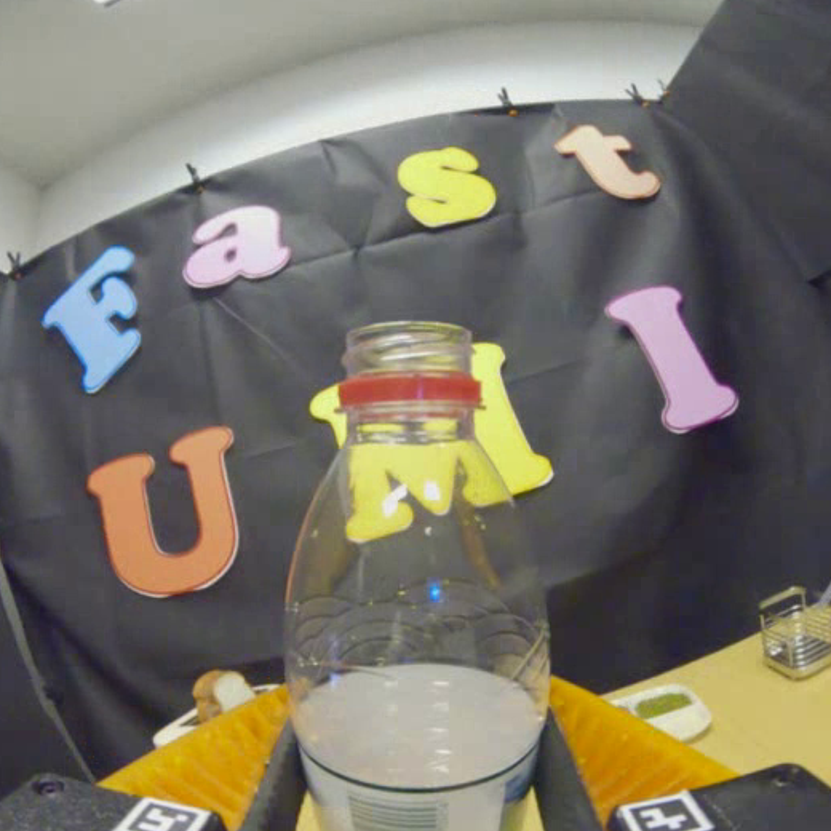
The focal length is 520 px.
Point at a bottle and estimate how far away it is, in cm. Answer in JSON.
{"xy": [416, 603], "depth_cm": 9.9}
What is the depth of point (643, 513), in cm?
77.1
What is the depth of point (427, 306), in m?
0.889
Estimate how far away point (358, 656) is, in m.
0.098
